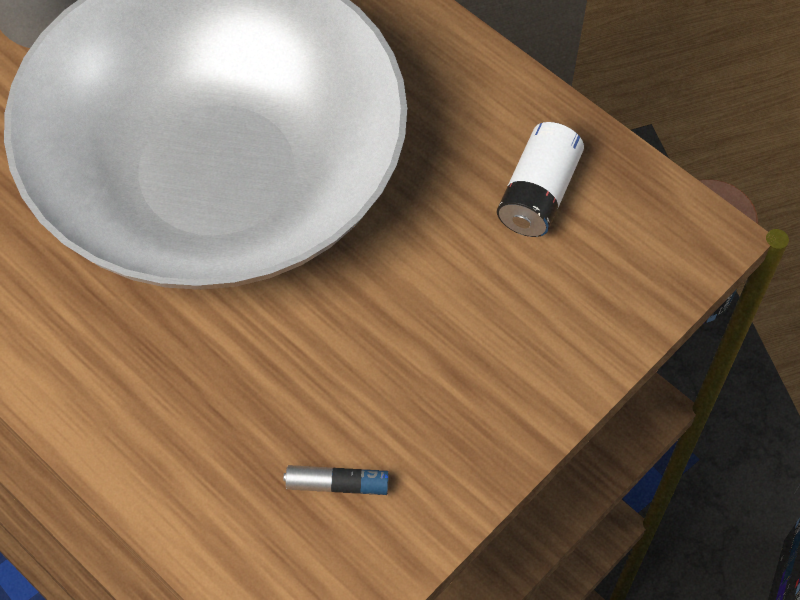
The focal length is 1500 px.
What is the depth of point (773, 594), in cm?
122.0
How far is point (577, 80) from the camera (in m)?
2.676
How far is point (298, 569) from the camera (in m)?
0.633
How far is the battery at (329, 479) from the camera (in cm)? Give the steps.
Real size ≈ 4.5 cm
Edges: (283, 476), (388, 483)
Size in pixels = √((388 - 283)² + (483 - 476)²) = 105 px
Depth = focal length × real size / size in pixels = 1500 × 4.5 / 105 = 64.3 cm
